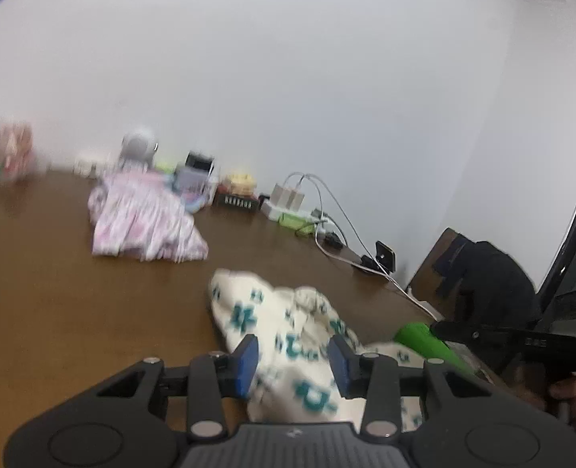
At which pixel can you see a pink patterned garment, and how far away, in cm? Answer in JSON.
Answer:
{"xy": [147, 223], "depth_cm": 35.5}

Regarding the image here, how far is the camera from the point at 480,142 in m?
1.12

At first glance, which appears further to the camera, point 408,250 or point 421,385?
point 408,250

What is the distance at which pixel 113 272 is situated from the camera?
28.7 centimetres

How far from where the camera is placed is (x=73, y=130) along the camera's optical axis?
507mm

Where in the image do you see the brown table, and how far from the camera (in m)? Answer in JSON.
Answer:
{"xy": [56, 303], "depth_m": 0.204}

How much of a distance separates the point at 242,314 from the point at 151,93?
573mm

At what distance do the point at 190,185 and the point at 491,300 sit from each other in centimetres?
88.5

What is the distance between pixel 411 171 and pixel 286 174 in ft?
1.72

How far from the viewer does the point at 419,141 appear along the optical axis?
0.99 metres

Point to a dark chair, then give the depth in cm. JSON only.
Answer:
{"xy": [487, 287], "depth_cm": 74.4}

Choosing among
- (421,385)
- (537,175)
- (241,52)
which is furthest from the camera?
(537,175)

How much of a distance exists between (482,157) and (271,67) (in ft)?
3.39

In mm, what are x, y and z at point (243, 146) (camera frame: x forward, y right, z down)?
(732, -114, -227)

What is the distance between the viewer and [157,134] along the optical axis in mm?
617

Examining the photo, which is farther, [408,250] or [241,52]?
[408,250]

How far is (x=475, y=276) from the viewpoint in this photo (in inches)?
31.34

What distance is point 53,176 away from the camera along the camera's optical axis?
456mm

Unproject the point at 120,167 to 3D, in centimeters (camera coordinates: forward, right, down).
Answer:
(56.9, -36.8, -15.7)

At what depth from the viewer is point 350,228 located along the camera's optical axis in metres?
1.01
